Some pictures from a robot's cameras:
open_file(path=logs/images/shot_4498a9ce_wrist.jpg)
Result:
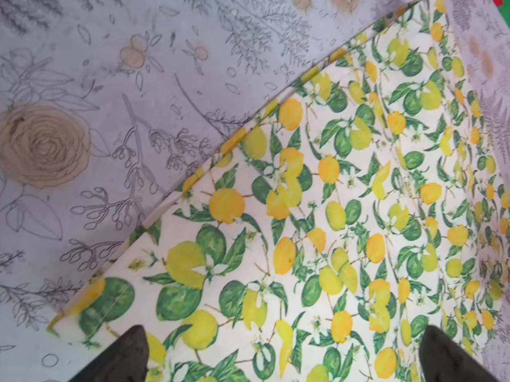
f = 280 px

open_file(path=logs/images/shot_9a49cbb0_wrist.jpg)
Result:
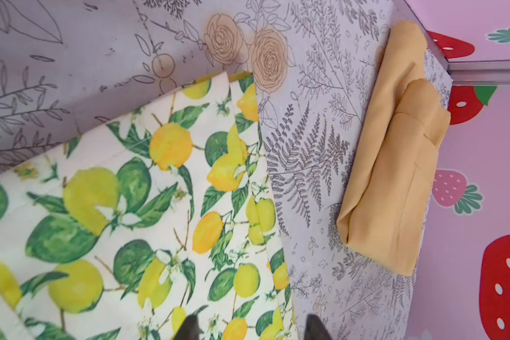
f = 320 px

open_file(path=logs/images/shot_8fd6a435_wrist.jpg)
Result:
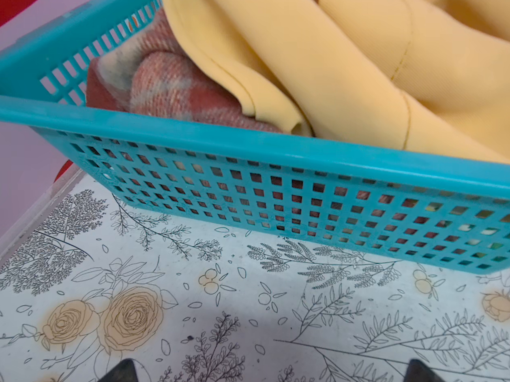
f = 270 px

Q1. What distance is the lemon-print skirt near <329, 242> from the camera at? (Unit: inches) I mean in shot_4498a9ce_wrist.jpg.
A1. Approx. 9.1 in.

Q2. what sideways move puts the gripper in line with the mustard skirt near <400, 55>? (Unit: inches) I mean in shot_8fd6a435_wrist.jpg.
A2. Right 2.1 in.

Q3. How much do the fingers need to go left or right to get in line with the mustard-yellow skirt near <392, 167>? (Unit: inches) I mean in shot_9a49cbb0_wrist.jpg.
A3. Right 5.5 in.

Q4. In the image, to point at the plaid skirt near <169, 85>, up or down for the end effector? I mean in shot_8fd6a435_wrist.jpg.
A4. Up.

